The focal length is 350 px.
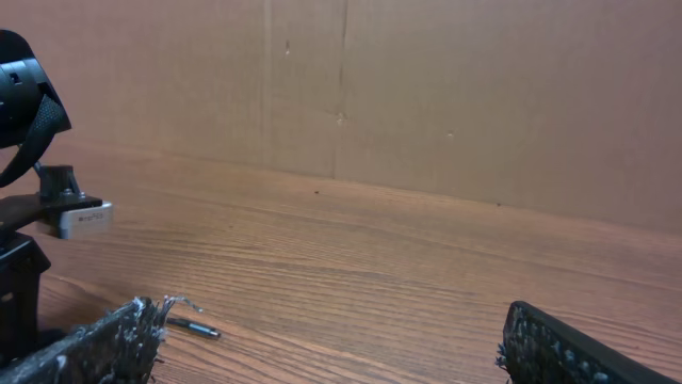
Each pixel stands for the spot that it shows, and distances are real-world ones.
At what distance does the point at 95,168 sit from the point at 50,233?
0.45 metres

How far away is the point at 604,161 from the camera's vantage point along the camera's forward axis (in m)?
0.53

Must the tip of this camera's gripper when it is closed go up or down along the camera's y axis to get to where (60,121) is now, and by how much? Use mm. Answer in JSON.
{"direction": "up", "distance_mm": 80}

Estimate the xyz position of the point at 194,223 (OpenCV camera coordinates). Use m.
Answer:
(-0.204, 0.047, 0.490)

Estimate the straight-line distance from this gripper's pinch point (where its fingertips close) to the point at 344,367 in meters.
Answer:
0.23

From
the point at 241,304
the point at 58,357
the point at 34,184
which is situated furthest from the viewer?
the point at 34,184

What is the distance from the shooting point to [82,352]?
0.220 feet

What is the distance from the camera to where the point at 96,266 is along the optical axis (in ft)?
1.29

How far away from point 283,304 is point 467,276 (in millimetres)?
218

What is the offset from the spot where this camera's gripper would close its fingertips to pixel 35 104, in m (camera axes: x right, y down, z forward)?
(-0.187, -0.088, 0.118)

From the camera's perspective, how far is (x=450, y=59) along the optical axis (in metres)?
0.54

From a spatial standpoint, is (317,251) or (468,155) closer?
(317,251)

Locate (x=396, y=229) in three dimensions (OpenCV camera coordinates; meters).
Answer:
(0.086, 0.058, 0.504)

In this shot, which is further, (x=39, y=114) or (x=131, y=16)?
(x=131, y=16)

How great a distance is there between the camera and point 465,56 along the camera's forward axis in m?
0.53

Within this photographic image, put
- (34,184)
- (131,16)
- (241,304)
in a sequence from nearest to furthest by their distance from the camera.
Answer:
1. (241,304)
2. (34,184)
3. (131,16)

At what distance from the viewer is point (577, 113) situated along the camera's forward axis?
519 mm

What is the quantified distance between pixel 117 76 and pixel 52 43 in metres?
0.16

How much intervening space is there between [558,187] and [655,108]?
0.534 feet

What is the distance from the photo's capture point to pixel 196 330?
1.045 feet

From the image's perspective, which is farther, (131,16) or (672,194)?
(131,16)

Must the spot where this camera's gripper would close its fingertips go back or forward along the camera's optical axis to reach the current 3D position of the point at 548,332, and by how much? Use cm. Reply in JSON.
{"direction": "back", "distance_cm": 1.9}

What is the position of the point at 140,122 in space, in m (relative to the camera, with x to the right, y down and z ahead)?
(-0.421, -0.145, 0.732)

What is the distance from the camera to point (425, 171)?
612 millimetres

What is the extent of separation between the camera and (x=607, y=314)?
1.202 feet

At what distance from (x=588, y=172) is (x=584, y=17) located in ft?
0.75

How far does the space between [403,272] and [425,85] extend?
12.28 inches
